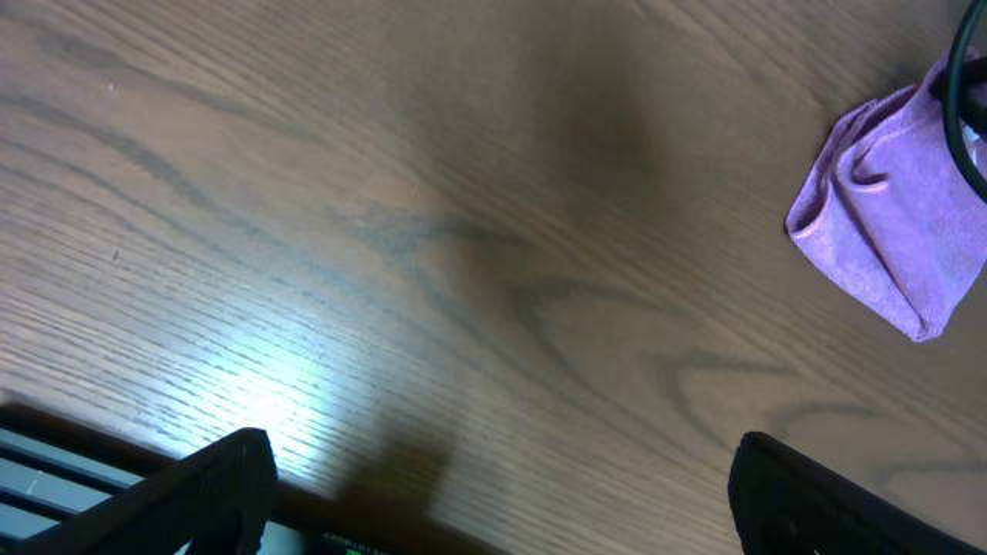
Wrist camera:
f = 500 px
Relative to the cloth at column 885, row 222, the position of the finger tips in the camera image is lower.
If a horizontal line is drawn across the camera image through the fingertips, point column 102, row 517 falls below it.
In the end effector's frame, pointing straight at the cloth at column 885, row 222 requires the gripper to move down.
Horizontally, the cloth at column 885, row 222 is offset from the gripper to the right.
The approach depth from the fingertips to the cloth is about 27.0 centimeters.
